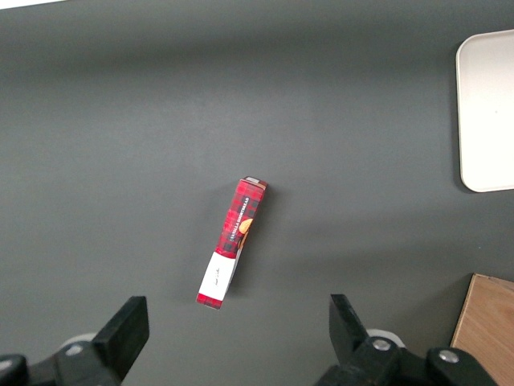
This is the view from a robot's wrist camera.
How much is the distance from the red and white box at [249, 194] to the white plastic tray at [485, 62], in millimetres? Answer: My estimate is 456 mm.
